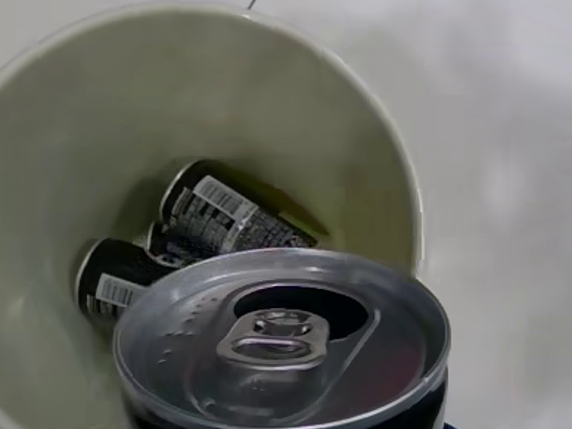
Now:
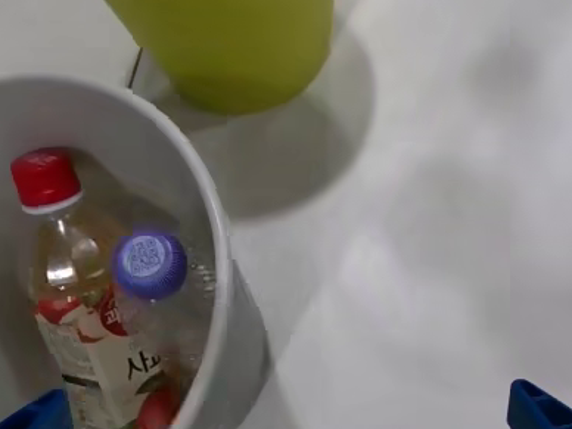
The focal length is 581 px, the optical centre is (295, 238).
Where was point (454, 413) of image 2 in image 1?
out of view
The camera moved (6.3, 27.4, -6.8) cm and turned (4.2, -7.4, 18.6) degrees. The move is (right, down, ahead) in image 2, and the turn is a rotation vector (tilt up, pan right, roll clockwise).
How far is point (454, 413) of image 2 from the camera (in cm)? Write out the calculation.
In image 1: out of view, so can't triangulate
Depth: about 40.6 cm
